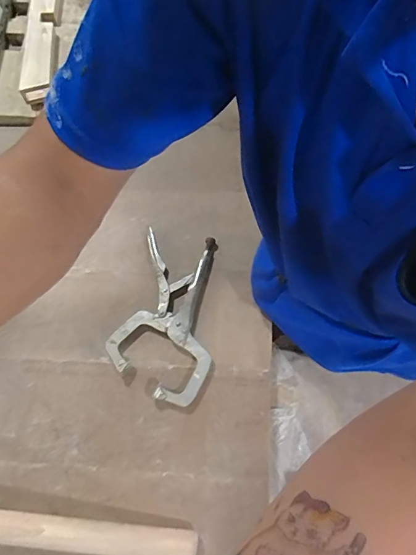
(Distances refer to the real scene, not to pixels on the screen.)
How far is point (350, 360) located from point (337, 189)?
383 mm

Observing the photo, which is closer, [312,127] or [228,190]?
[312,127]

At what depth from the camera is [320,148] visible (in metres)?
0.266

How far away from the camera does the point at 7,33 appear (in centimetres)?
90.1

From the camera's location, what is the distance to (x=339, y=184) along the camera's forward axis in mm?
277

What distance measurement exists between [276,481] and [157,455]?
183mm

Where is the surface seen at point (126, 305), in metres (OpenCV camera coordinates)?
(-0.141, 0.047, 0.725)

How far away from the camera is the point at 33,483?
0.644m

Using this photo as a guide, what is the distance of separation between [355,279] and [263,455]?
39.4cm

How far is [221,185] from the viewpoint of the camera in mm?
774

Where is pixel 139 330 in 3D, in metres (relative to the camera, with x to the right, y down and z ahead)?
(-0.114, 0.087, 0.699)

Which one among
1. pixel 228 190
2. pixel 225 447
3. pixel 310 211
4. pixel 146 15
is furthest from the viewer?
pixel 228 190

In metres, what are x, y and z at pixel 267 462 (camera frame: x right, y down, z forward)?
(0.091, 0.281, 0.641)

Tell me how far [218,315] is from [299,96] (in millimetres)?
486

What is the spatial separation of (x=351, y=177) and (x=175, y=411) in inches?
19.77

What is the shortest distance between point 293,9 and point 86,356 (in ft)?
2.003

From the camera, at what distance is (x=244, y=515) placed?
607 millimetres

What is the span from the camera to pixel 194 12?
0.770ft

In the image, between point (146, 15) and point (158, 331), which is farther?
point (158, 331)

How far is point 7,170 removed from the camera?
0.273 meters

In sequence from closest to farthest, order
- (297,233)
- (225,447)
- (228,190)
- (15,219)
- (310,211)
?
(15,219), (310,211), (297,233), (225,447), (228,190)

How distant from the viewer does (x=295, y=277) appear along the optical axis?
45.9cm

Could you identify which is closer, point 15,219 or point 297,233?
point 15,219
